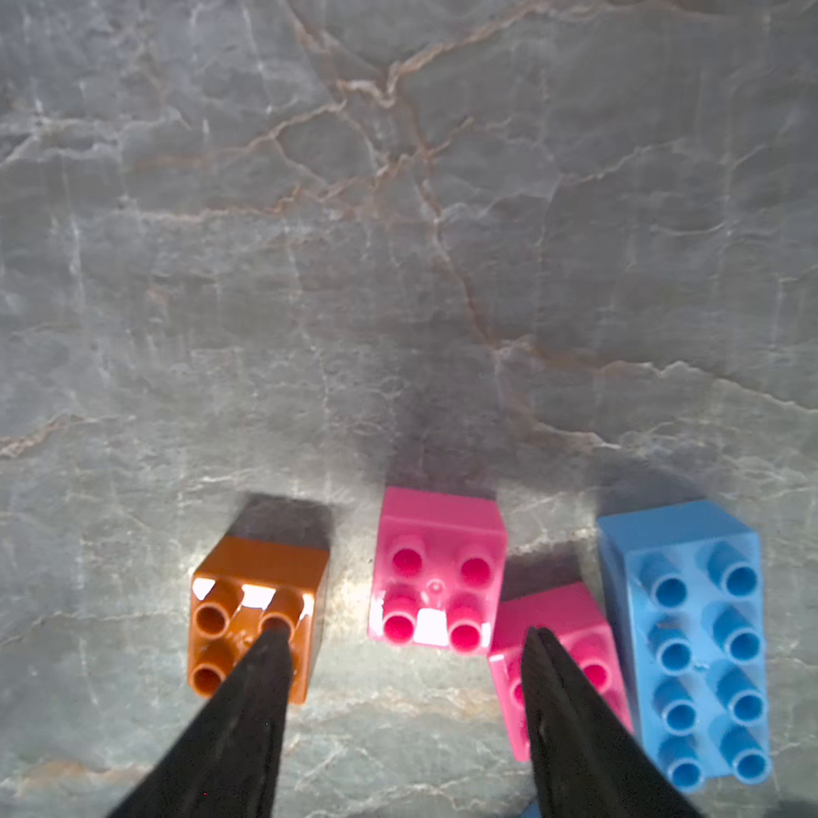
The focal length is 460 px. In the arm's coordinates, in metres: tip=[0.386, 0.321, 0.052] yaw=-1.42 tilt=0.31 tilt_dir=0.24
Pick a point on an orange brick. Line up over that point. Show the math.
Orange brick: pixel (261, 564)
Where the gripper would land: (406, 615)
Offset right in the image ≈ -0.040 m
Offset up in the image ≈ 0.005 m
Image right, in the arm's axes = (cos(yaw), sin(yaw)) = (cos(-1.42), sin(-1.42)) = (0.150, -0.989)
Image up, in the arm's axes = (-sin(yaw), cos(yaw)) = (0.989, 0.150)
Move = offset right × image right + offset up × image up = -0.040 × (0.150, -0.989) + 0.005 × (0.989, 0.150) = (-0.001, 0.040) m
Goal = tip + move = (0.386, 0.321) + (-0.001, 0.040) = (0.385, 0.361) m
Distance to move = √((-0.001)² + 0.040²) = 0.040 m
Lined up before moving (within 0.02 m)? 0.040 ≥ 0.02, so no
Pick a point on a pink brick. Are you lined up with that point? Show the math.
Pink brick: pixel (442, 524)
Where the gripper would land: (406, 615)
Offset right in the image ≈ 0.008 m
Offset up in the image ≈ 0.020 m
Image right, in the arm's axes = (cos(yaw), sin(yaw)) = (cos(-1.42), sin(-1.42)) = (0.150, -0.989)
Image up, in the arm's axes = (-sin(yaw), cos(yaw)) = (0.989, 0.150)
Move = offset right × image right + offset up × image up = 0.008 × (0.150, -0.989) + 0.020 × (0.989, 0.150) = (0.021, -0.005) m
Goal = tip + move = (0.386, 0.321) + (0.021, -0.005) = (0.407, 0.316) m
Distance to move = √(0.021² + (-0.005)²) = 0.022 m
Lined up (within 0.02 m)? 0.022 ≥ 0.02, so no
